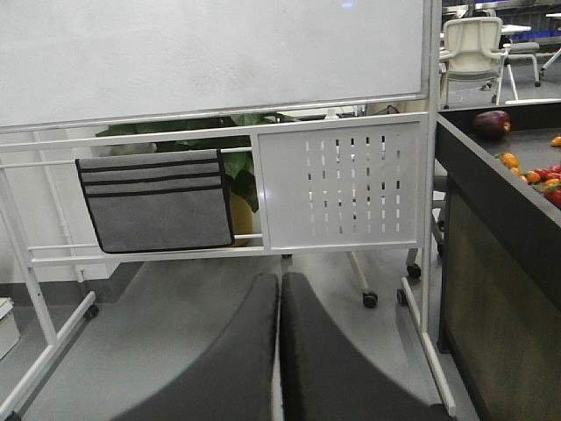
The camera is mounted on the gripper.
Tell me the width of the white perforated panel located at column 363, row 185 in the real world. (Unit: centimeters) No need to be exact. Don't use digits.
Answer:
Forty-two centimetres
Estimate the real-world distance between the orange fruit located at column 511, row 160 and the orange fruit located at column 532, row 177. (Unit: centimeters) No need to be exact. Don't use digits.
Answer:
Five centimetres
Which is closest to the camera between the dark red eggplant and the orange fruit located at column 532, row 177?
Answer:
The orange fruit
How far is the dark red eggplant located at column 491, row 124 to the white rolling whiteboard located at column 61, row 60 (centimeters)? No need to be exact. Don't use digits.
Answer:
One hundred nine centimetres
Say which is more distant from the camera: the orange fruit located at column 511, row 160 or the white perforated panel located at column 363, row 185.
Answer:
The white perforated panel
